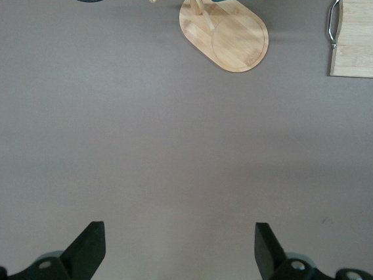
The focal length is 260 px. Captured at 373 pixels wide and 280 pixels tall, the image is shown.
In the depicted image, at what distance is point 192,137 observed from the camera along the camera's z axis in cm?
62.8

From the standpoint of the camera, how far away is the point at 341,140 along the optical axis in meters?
0.60

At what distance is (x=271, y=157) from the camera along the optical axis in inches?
24.44

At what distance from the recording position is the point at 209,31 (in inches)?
22.82

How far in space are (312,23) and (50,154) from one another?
0.71 meters

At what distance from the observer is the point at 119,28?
1.975 feet

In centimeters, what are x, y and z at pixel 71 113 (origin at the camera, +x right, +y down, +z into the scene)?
(-28.6, -6.4, 64.2)

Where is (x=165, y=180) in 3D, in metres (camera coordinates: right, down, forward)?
(-0.052, 0.103, 0.650)

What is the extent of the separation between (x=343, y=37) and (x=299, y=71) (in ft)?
0.37

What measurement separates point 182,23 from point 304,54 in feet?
0.96

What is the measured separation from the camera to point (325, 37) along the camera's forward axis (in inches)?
22.44

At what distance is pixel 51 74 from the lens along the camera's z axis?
0.63m

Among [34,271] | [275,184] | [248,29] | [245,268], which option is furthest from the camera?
[245,268]

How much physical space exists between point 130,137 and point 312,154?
451 millimetres

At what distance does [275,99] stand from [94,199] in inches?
20.68

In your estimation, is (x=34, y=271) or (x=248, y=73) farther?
(x=248, y=73)

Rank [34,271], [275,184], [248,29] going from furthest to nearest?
[275,184]
[248,29]
[34,271]

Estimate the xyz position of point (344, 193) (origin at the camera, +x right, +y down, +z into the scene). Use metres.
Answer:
(0.398, 0.136, 0.621)

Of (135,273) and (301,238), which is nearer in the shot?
(301,238)

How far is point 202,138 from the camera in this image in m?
0.63

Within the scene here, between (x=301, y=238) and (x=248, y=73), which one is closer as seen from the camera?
(x=248, y=73)

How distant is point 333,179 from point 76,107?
2.188ft

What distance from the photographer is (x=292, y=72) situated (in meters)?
0.59
